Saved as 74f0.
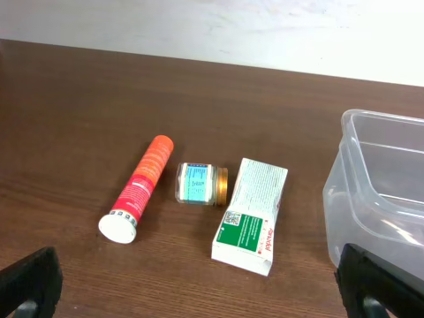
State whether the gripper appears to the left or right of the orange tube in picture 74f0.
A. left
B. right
B. right
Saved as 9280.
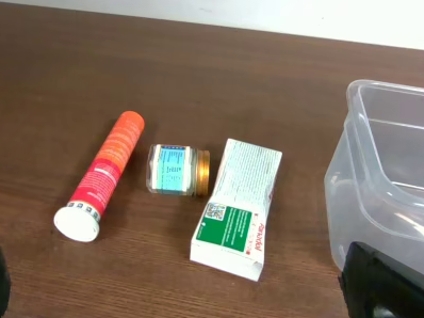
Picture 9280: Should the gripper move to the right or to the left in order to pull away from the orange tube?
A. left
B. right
B. right
